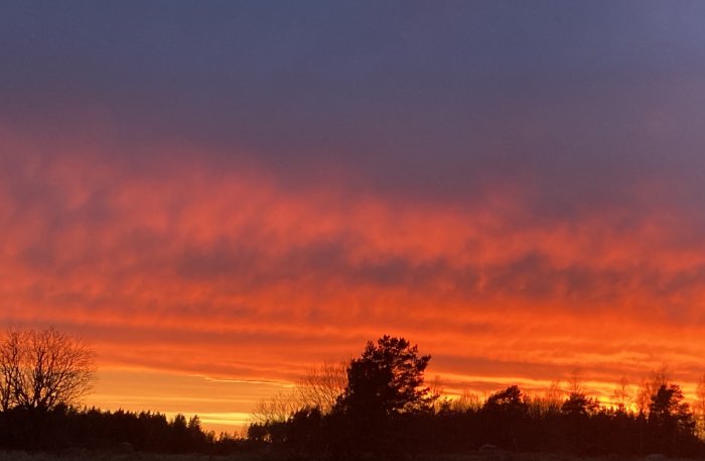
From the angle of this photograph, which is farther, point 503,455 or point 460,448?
point 460,448

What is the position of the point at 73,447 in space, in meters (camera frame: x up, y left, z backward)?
(-20.99, 27.09, -73.38)

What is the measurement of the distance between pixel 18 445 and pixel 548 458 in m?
52.3

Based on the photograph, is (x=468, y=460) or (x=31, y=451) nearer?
(x=468, y=460)

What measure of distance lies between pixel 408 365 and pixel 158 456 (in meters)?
22.1

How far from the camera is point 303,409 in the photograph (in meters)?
77.4

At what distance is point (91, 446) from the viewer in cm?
7562

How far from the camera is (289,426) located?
67.8 metres

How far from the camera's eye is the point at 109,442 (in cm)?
7925

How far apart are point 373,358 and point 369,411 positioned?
16.1ft

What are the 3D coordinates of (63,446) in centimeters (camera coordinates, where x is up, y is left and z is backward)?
(-2142, 2868, -7525)

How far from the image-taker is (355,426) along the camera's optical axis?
194 ft

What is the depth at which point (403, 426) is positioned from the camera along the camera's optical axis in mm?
60844

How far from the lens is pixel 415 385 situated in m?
63.5

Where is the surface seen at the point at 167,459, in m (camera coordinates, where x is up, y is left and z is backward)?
(-18.30, 14.79, -60.59)

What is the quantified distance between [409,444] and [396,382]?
5031mm

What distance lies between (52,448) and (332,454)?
31361mm

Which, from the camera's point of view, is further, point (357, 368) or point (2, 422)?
point (2, 422)

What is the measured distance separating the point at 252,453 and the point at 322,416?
7.64m

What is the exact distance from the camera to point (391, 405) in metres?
61.8

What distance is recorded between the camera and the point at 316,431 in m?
61.7
